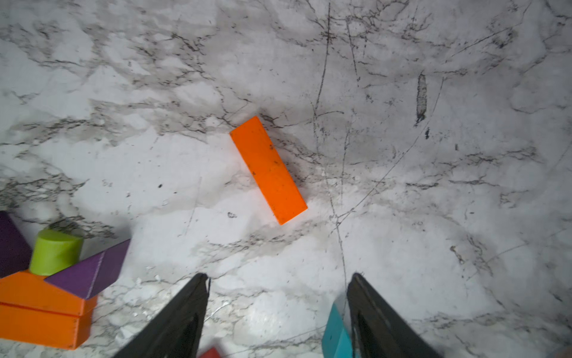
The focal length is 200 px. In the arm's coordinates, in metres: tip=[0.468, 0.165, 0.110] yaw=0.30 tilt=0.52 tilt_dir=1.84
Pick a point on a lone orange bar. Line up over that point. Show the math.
Lone orange bar: pixel (268, 169)
Going straight down, the gripper lands at: (278, 237)
Offset right in the image ~ -0.010 m
Offset up in the image ~ 0.060 m
Image right, in the arm's axes = (cos(yaw), sin(yaw)) = (cos(0.30), sin(0.30)) = (0.955, 0.296)
Image up, in the arm's axes = (-sin(yaw), cos(yaw)) = (-0.296, 0.955)
Move = offset right * image right + offset up * image up = -0.010 * (0.955, 0.296) + 0.060 * (-0.296, 0.955) = (-0.027, 0.054) m
New position = tip + move = (0.468, 0.165) + (-0.027, 0.054) = (0.441, 0.219) m
Distance to move = sqrt((-0.027)**2 + 0.054**2) = 0.060 m
Lined up before moving (within 0.02 m)? 0.060 >= 0.02, so no
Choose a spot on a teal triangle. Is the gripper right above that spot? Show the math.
Teal triangle: pixel (335, 335)
Going straight down, the gripper lands at: (278, 237)
Offset right in the image ~ 0.047 m
Offset up in the image ~ -0.070 m
Image right, in the arm's axes = (cos(yaw), sin(yaw)) = (cos(0.30), sin(0.30)) = (0.955, 0.296)
Image up, in the arm's axes = (-sin(yaw), cos(yaw)) = (-0.296, 0.955)
Move = offset right * image right + offset up * image up = 0.047 * (0.955, 0.296) + (-0.070) * (-0.296, 0.955) = (0.066, -0.053) m
New position = tip + move = (0.468, 0.165) + (0.066, -0.053) = (0.534, 0.112) m
Distance to move = sqrt(0.066**2 + (-0.053)**2) = 0.085 m
Lined up (within 0.02 m)? 0.085 >= 0.02, so no
